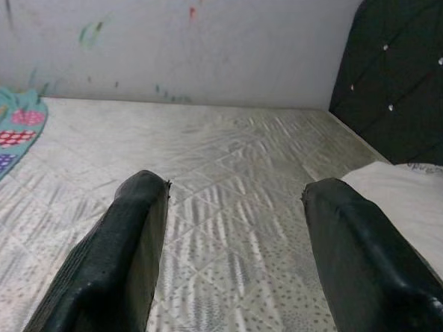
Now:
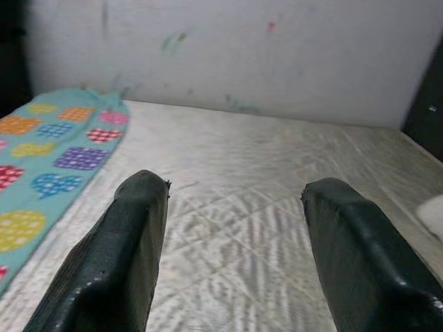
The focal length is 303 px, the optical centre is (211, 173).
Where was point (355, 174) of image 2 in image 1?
[281, 157]
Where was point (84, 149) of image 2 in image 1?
out of view
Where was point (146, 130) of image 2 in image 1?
[65, 128]
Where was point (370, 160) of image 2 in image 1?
[297, 142]
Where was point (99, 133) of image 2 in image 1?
[9, 136]
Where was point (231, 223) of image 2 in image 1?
hidden
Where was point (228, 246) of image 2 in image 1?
hidden
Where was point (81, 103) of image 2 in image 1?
out of view
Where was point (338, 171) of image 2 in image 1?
[265, 155]
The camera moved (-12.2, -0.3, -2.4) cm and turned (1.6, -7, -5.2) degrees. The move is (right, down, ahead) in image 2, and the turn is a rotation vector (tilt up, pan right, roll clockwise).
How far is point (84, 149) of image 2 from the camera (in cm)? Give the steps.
Match in image 1: out of view, so can't triangulate
Estimated depth ≈ 98.5 cm
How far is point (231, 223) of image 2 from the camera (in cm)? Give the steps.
Match in image 1: hidden, so can't triangulate
Estimated depth ≈ 73.5 cm
